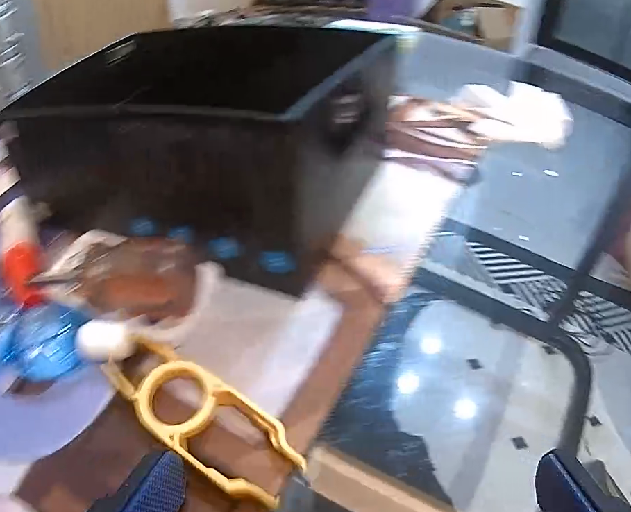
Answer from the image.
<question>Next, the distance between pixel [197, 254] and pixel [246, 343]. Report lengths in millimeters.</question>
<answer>44 mm</answer>
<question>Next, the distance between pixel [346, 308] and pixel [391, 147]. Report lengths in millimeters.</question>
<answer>128 mm</answer>
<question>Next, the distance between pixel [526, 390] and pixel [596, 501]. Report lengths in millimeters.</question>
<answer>74 mm</answer>
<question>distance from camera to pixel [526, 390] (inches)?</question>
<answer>5 in</answer>
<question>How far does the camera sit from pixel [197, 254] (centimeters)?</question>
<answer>17 cm</answer>
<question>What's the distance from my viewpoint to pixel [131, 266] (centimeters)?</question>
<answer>14 cm</answer>
